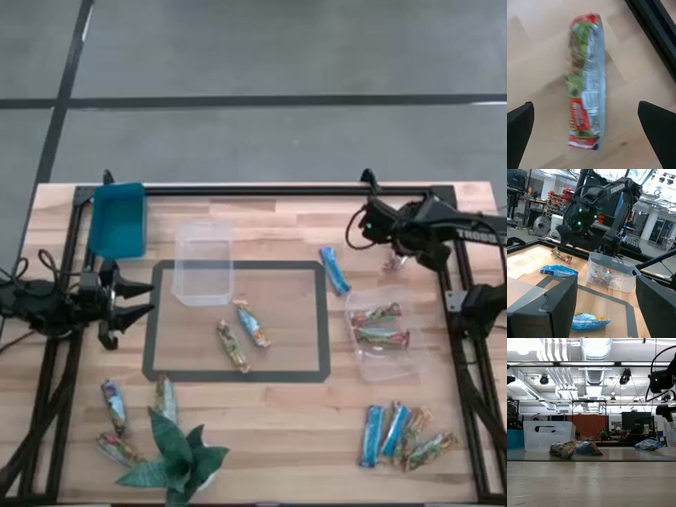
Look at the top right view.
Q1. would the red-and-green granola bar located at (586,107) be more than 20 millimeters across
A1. yes

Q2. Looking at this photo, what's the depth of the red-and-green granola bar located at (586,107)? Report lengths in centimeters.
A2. From the lens, the red-and-green granola bar located at (586,107) is about 14.9 centimeters away.

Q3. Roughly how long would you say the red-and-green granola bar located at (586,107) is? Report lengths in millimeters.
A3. The true length of the red-and-green granola bar located at (586,107), not its pixel size, is 135 millimeters.

